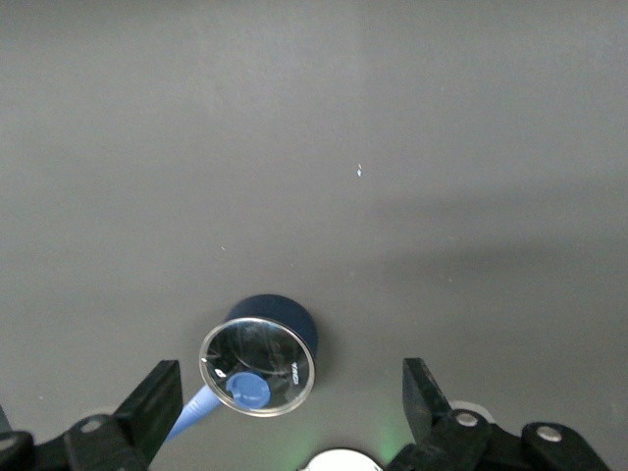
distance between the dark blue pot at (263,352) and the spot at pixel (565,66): 21.5 in.
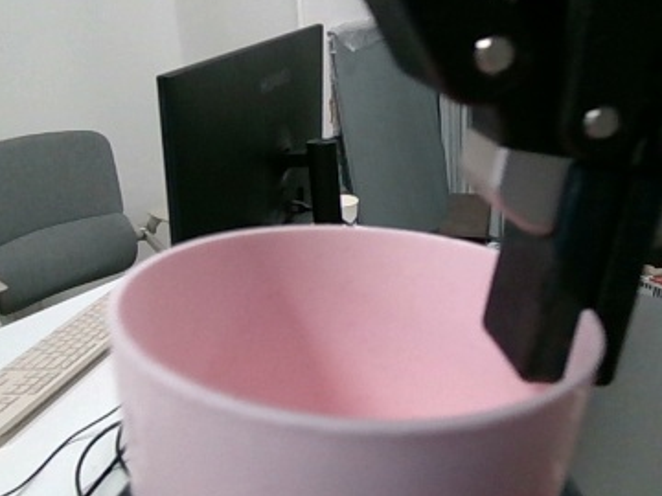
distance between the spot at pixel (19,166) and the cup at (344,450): 82.0 in.
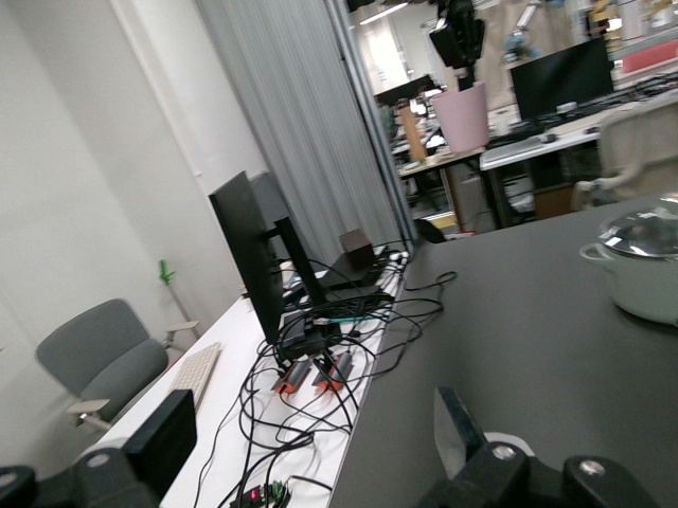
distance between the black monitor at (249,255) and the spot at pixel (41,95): 84.9 in.
